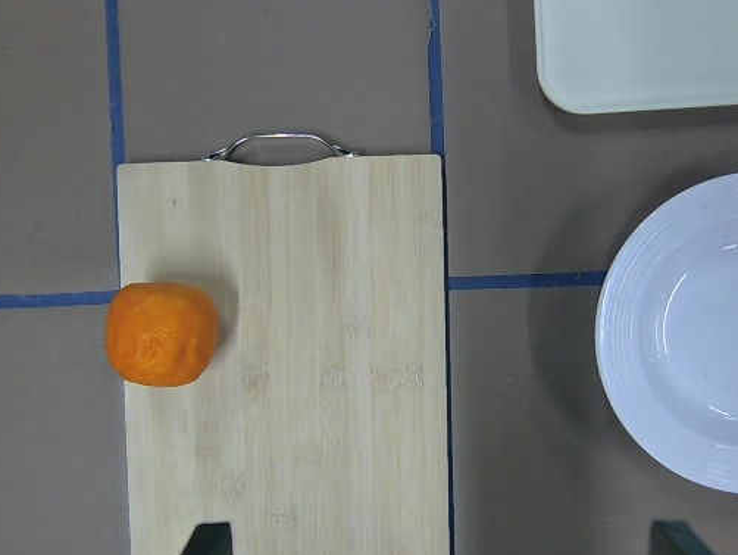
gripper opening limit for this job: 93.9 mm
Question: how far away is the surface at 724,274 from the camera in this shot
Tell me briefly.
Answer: Close to 0.488 meters.

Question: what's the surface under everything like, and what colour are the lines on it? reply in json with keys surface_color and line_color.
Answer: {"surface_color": "greyish brown", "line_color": "blue"}

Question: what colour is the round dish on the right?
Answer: it's white, with a slight bluish tint.

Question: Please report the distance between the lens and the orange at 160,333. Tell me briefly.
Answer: It's roughly 0.444 meters from the lens.

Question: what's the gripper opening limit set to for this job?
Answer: the gripper opening limit is 93.9 mm.

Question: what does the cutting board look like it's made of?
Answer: it looks like it's made of light wood or bamboo.

